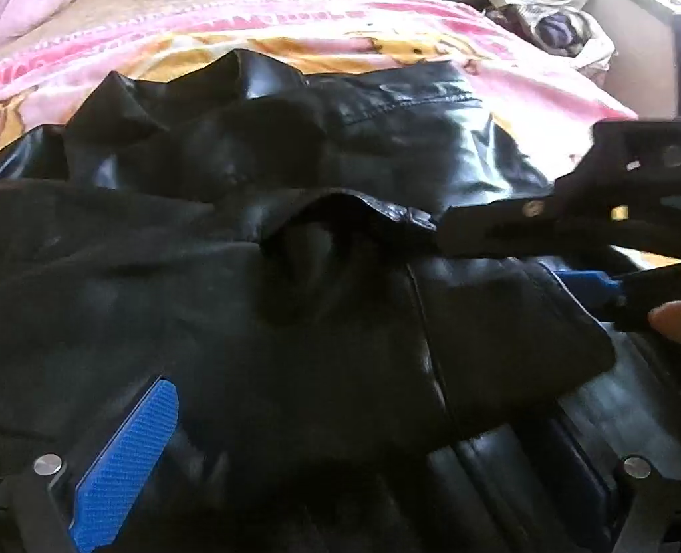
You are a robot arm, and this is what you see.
Find the depth of pixel x=165, y=369. (in metres) Digits only. 0.147
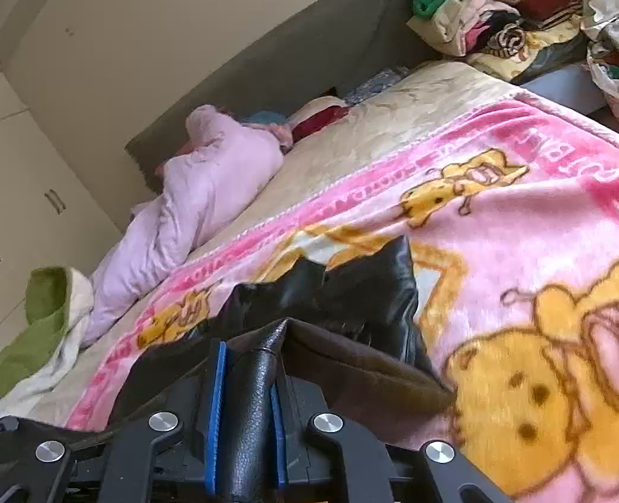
Find the depth of pixel x=418, y=337. (in metres) Digits only. 0.312
